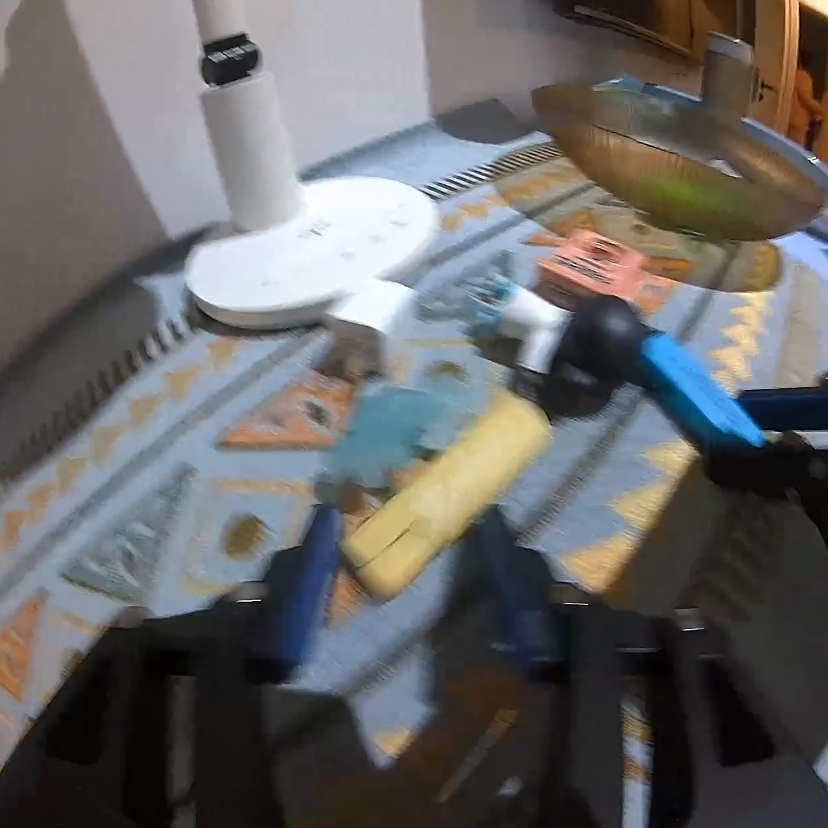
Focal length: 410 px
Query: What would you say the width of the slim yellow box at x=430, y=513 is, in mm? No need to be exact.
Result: 20 mm.
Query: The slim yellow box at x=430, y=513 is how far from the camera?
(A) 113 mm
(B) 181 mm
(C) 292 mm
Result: (A) 113 mm
